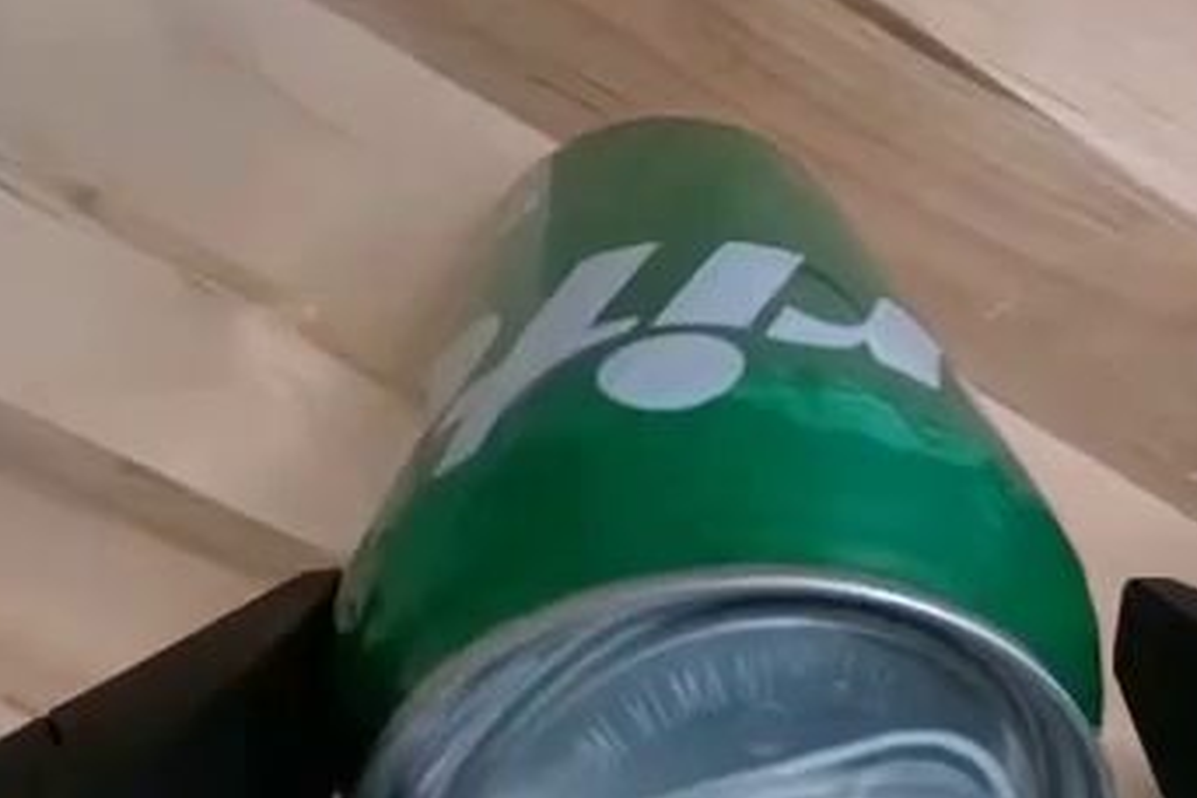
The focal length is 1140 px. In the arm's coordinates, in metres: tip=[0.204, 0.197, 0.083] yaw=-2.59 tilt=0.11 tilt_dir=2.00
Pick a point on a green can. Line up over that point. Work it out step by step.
Green can: pixel (722, 666)
Spot straight below the gripper: (768, 614)
Gap right in the image ≈ -0.006 m
Gap up in the image ≈ 0.018 m (measured in the arm's xy plane; from this camera angle, the point appears below the landing spot)
Image right, in the arm's axes = (cos(yaw), sin(yaw)) = (cos(-2.59), sin(-2.59)) = (-0.852, -0.524)
Image up, in the arm's axes = (-sin(yaw), cos(yaw)) = (0.524, -0.852)
Move = gap right × image right + gap up × image up = -0.006 × (-0.852, -0.524) + 0.018 × (0.524, -0.852) = (0.015, -0.012) m
New position = tip + move = (0.204, 0.197) + (0.015, -0.012) = (0.219, 0.185) m
Distance to move = √(0.015² + (-0.012)²) = 0.019 m
Lined up to begin with (within 0.02 m)? 0.019 < 0.02, so yes
